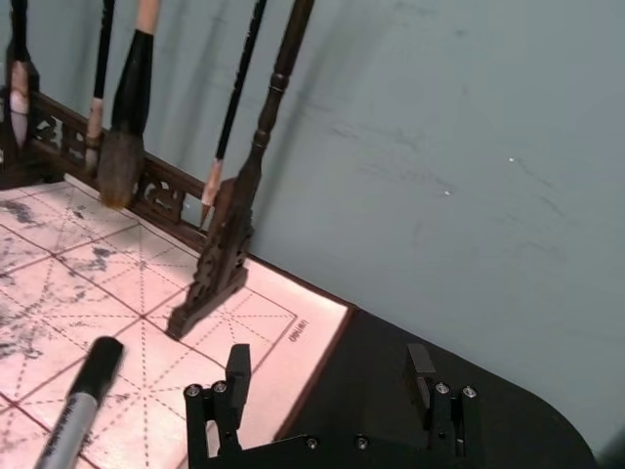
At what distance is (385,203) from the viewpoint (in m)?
0.393

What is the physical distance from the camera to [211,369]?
28.7cm

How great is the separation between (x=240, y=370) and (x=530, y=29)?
1.145 feet

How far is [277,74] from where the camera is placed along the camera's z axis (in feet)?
0.841

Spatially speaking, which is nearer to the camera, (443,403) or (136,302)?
(443,403)

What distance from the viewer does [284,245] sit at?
0.438m

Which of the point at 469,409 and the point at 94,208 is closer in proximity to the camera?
the point at 469,409

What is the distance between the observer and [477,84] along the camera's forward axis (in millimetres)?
338

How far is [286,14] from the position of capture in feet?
1.193

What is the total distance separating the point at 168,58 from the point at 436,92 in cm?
28.0

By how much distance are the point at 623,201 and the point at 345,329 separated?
273mm

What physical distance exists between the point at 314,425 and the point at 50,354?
186mm

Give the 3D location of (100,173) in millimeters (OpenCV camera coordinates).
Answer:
(-167, -49, 304)

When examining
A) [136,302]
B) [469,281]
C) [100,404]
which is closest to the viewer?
[100,404]

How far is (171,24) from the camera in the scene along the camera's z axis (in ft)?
1.303

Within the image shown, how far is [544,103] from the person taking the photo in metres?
0.328

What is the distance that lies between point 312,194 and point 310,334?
0.145 metres

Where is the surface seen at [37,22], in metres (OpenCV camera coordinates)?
(-0.312, -0.243, 0.437)

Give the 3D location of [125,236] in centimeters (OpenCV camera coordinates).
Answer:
(-18.7, 0.2, 38.7)

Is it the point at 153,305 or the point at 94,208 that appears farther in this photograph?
the point at 94,208

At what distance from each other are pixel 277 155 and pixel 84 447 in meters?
0.296

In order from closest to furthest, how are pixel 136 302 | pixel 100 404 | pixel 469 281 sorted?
pixel 100 404, pixel 136 302, pixel 469 281

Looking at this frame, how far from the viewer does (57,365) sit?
248 mm
